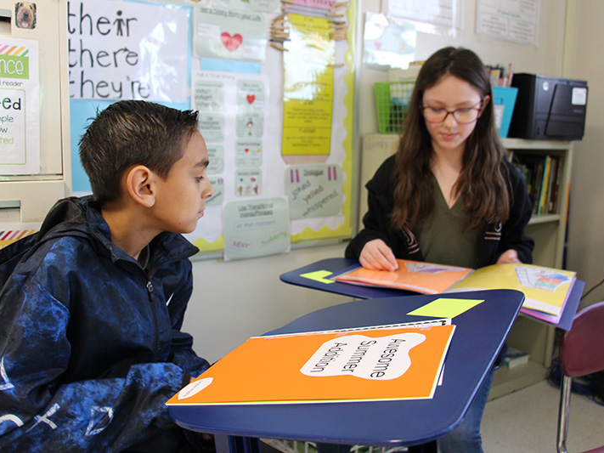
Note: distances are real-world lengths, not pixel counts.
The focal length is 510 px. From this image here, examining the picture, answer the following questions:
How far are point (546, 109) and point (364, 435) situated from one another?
2.22m

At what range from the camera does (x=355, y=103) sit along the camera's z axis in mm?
2151

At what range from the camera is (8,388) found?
0.77m

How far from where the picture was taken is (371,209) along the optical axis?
1777 millimetres

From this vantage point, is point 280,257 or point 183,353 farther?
point 280,257

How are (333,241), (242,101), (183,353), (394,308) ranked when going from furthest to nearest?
(333,241) > (242,101) > (183,353) > (394,308)

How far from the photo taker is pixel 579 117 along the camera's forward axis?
2438mm

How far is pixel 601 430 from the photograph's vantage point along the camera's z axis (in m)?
2.16

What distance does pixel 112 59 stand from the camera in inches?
60.7

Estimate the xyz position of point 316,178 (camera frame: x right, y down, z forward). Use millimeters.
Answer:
(59, -194, 2069)

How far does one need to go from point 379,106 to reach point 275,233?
0.71m

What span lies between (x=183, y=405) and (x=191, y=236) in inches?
47.2

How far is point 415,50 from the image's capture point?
7.67ft

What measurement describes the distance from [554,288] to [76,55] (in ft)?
4.79

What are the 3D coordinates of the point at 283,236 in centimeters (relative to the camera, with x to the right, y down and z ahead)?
(-7, 4, 200)

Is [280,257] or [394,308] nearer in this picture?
[394,308]

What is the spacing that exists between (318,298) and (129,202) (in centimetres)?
132

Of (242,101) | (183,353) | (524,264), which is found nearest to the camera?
(183,353)

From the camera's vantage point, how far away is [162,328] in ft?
3.44

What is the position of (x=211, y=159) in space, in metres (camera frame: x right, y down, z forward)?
(-0.32, -0.24, 1.79)

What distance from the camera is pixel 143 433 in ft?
2.74

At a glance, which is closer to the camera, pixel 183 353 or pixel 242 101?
pixel 183 353

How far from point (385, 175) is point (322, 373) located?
3.93 feet
